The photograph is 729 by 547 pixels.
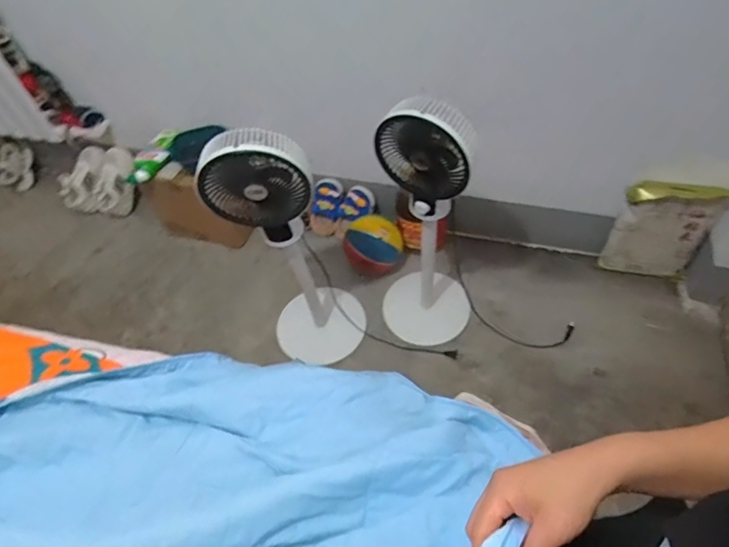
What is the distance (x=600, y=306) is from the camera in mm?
1660

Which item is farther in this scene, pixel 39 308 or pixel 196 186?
pixel 39 308

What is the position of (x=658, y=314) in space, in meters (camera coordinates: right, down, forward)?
(1.004, 0.141, 1.622)

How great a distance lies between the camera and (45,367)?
3.553 feet

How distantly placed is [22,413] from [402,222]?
1.157m

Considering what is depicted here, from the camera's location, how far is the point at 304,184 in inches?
41.62

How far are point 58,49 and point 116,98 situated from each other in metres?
0.219

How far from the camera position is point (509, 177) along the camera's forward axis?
1655 millimetres

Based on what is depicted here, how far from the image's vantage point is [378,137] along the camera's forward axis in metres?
1.107

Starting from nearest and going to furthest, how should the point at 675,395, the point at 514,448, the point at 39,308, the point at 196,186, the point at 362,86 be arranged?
1. the point at 514,448
2. the point at 196,186
3. the point at 675,395
4. the point at 362,86
5. the point at 39,308

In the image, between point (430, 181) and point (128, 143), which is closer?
point (430, 181)

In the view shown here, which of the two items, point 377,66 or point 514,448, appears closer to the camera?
point 514,448

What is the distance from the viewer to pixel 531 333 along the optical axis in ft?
5.293

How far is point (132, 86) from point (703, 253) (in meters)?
2.090

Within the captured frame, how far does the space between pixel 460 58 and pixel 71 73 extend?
53.36 inches

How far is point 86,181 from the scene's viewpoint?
1986mm

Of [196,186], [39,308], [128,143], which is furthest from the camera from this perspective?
[128,143]

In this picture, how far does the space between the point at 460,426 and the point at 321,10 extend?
4.039 ft

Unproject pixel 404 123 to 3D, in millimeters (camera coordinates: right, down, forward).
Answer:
(86, -312, 1036)

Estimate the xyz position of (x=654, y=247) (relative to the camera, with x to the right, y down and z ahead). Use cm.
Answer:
(99.5, -9.0, 163.0)

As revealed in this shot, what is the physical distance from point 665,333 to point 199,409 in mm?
1447

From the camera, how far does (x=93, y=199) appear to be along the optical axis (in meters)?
1.949

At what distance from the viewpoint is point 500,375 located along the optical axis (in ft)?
5.079
